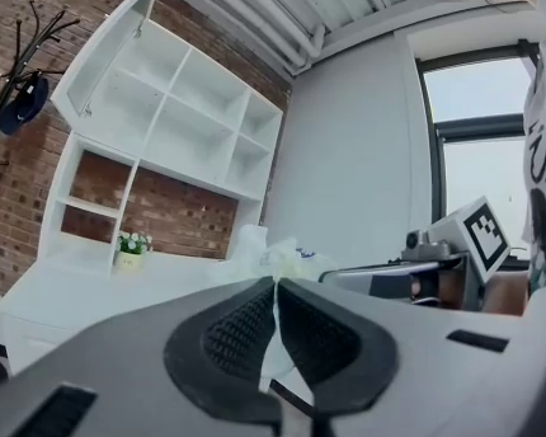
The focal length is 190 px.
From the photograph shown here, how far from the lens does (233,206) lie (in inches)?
55.16

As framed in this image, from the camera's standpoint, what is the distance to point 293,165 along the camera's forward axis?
59.23 inches

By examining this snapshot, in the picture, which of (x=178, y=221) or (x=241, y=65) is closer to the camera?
(x=178, y=221)

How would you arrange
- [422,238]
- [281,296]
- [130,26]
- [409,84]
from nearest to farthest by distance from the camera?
[281,296], [422,238], [130,26], [409,84]

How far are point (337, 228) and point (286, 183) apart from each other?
0.579 meters

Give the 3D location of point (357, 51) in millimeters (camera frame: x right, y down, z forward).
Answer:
(746, -1410, 1190)

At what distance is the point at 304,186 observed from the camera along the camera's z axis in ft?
4.607

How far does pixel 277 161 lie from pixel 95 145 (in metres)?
1.347

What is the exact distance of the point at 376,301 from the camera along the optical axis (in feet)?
0.242

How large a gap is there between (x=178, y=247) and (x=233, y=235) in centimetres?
36.9

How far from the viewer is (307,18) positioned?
3.794 ft

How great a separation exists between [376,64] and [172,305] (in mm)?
1765

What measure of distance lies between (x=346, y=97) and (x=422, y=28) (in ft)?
2.754

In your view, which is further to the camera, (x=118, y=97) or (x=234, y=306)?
(x=118, y=97)

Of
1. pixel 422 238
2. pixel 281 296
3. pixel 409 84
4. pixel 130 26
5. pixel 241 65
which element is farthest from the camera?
pixel 241 65

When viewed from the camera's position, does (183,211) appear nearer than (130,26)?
No

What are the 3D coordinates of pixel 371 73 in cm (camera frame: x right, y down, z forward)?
(76.0, -107.2, 109.6)

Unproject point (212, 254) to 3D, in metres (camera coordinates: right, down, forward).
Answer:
(-0.422, 0.262, 1.337)

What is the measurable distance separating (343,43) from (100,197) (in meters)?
2.102

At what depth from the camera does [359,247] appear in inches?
41.50

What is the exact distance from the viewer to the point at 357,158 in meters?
1.131

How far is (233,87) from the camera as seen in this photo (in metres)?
0.997

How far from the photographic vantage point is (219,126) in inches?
37.61
